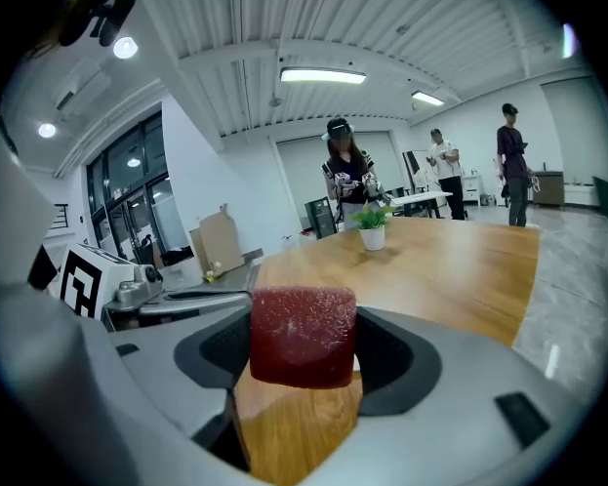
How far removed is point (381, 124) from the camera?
3142mm

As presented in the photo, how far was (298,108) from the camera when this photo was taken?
7.504 feet

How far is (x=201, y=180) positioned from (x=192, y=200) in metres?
0.479

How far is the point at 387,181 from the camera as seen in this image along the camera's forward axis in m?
3.585

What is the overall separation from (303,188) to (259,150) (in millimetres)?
1277

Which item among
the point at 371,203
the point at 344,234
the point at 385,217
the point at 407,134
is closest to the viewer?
the point at 385,217

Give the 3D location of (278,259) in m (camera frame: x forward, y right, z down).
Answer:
(0.861, -0.150, 0.096)

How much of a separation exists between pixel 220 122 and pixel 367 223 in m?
3.139

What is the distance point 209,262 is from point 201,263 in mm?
235

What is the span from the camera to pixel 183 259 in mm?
2603

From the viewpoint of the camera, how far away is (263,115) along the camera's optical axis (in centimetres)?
223.8

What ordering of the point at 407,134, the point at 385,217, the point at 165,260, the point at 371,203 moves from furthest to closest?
1. the point at 407,134
2. the point at 165,260
3. the point at 371,203
4. the point at 385,217

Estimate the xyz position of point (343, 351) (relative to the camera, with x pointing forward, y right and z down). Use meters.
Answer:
(0.074, 0.023, 0.064)

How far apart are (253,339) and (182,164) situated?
3.950 meters

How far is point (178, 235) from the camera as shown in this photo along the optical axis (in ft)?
9.566

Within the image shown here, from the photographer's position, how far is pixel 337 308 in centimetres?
7.7

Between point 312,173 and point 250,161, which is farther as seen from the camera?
point 312,173

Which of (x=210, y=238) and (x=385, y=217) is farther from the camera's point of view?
(x=210, y=238)

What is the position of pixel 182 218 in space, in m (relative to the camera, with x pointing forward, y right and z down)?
(2.642, -2.659, -0.533)

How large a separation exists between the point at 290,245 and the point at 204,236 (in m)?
1.810

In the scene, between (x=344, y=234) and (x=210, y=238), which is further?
(x=210, y=238)

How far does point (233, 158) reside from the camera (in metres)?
2.693

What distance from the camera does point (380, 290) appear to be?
0.350 m
